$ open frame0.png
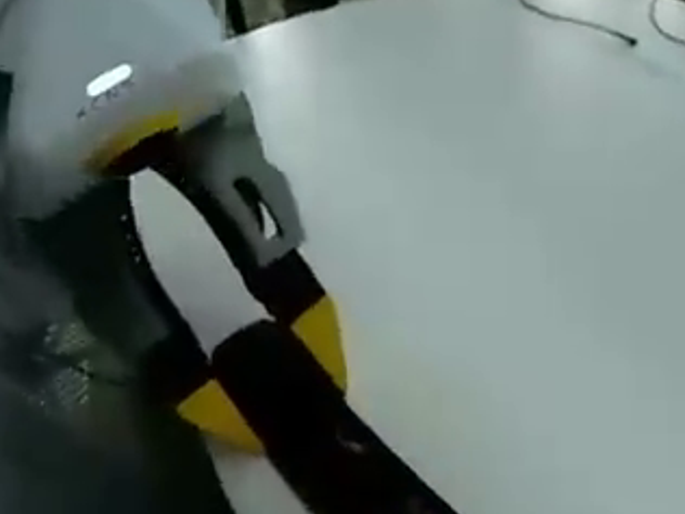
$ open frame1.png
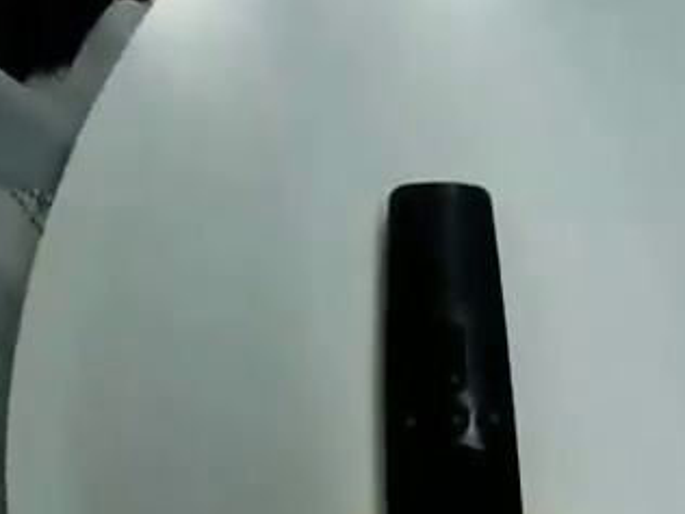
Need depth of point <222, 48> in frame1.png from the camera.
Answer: ~27.4 centimeters
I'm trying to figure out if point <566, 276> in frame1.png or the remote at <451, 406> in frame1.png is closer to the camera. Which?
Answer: The remote at <451, 406> in frame1.png
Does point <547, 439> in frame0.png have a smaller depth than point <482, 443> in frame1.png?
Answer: No
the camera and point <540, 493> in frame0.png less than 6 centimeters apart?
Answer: No
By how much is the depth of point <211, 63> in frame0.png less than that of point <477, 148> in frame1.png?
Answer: 8.8 centimeters
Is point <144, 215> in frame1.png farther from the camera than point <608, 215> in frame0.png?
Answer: No
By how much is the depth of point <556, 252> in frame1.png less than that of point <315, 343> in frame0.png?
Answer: 3.4 centimeters
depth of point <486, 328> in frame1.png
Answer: ~12.7 centimeters
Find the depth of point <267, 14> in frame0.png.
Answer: ~195.0 centimeters
